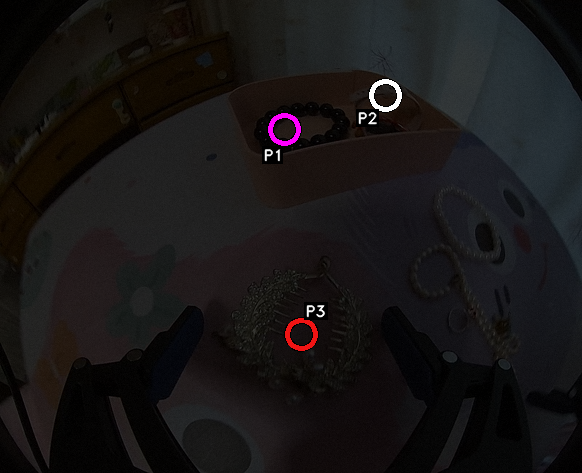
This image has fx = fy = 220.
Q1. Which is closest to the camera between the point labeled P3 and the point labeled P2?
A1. point labeled P3

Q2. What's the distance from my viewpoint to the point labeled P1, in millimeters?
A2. 196

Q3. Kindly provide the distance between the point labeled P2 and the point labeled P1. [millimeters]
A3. 102

